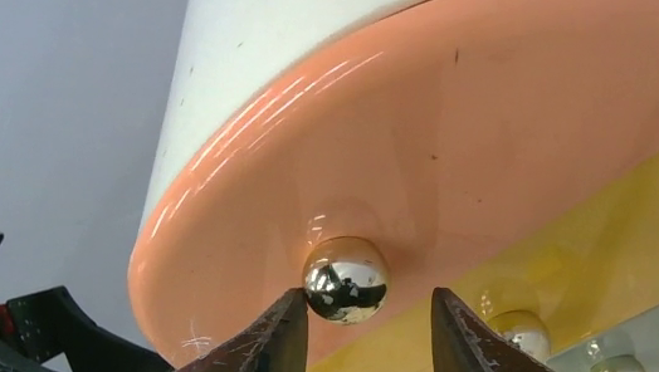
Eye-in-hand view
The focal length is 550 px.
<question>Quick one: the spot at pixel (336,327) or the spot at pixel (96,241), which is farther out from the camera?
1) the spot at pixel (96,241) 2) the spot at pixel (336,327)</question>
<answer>1</answer>
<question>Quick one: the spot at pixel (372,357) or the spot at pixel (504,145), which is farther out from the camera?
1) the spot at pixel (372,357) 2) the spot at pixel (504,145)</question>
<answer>1</answer>
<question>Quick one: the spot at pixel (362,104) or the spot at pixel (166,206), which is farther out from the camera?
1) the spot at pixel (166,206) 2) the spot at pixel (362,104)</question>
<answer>1</answer>
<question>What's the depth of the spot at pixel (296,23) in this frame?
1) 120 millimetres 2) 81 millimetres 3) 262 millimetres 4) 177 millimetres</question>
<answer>1</answer>
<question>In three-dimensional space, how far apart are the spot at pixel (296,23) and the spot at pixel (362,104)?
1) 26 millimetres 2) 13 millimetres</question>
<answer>1</answer>
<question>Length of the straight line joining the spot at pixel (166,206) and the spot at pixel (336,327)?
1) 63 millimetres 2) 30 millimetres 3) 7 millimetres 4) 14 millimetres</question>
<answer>1</answer>
